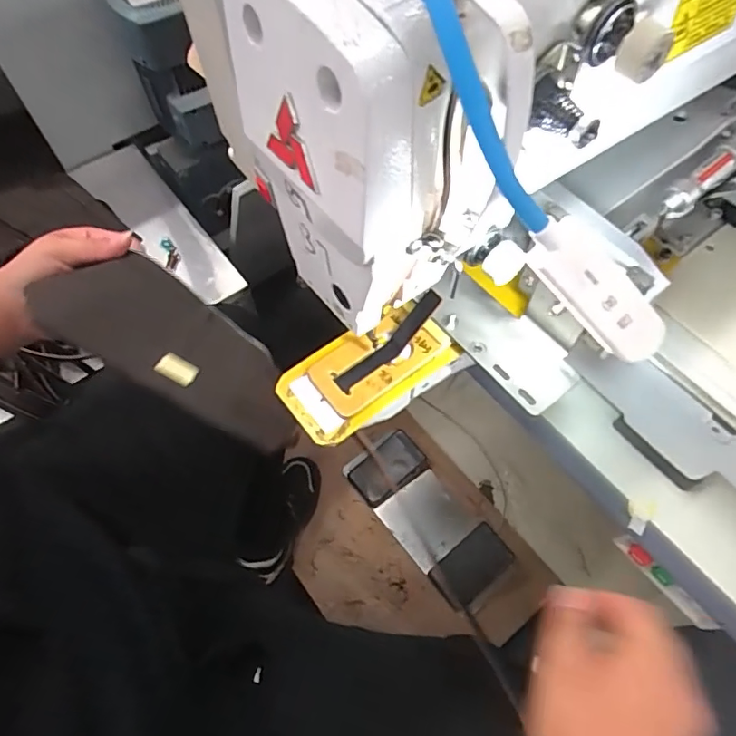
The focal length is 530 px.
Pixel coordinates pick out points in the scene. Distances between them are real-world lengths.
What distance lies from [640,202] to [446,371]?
18.8cm

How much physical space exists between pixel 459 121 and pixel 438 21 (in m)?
0.046

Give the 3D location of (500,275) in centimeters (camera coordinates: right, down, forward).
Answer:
(6.9, -4.8, 27.5)

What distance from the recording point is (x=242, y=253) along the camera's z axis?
113.8cm

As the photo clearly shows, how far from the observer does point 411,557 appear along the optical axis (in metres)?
1.051

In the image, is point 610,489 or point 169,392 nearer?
point 169,392

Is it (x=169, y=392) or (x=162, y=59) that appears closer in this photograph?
(x=169, y=392)

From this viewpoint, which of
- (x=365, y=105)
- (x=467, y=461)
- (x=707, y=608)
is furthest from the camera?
(x=467, y=461)

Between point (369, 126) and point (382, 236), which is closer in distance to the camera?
point (369, 126)

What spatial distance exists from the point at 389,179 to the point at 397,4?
0.055 metres

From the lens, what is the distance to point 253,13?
20.0 centimetres

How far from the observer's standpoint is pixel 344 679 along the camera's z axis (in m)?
0.462

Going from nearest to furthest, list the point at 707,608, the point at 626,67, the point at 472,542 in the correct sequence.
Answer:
the point at 626,67 < the point at 707,608 < the point at 472,542

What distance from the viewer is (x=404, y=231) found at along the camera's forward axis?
0.233m

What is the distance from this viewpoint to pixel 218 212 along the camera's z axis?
3.772ft

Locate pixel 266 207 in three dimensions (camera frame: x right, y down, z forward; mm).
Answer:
(-209, -330, 1082)

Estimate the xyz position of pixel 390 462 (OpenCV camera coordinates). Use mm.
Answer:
(47, 199, 1106)

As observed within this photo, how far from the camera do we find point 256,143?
252 mm

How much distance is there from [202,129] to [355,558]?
85.4cm

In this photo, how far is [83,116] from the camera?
3.345 feet

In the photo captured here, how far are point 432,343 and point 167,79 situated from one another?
76.1cm

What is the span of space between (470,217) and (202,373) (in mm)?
276

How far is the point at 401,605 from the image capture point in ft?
3.317
